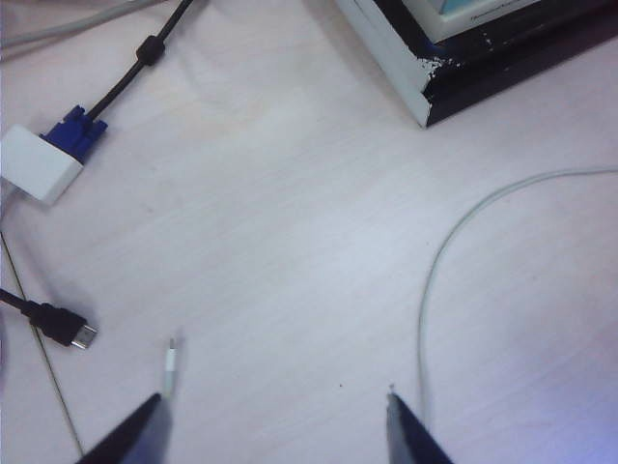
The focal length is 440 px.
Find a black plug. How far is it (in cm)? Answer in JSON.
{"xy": [63, 327], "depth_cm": 28.7}
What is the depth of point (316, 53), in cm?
37.8
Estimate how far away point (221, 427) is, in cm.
28.3
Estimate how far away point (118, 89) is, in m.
0.352
